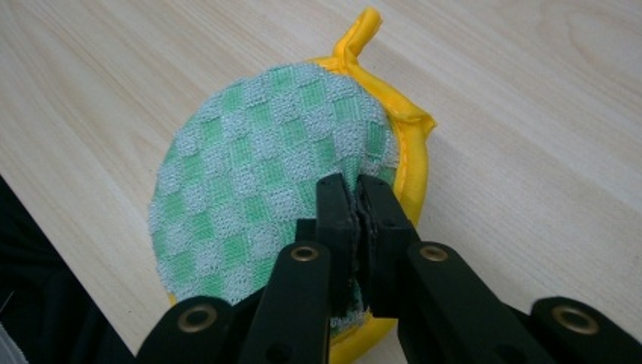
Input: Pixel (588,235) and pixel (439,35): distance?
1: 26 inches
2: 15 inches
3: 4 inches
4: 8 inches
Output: 3
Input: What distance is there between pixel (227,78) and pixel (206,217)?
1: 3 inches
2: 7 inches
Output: 1
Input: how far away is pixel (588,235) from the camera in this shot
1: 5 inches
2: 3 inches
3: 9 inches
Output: 1
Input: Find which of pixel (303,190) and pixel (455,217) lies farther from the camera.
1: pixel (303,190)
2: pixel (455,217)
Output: 2
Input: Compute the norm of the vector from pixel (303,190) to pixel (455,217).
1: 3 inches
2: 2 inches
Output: 1
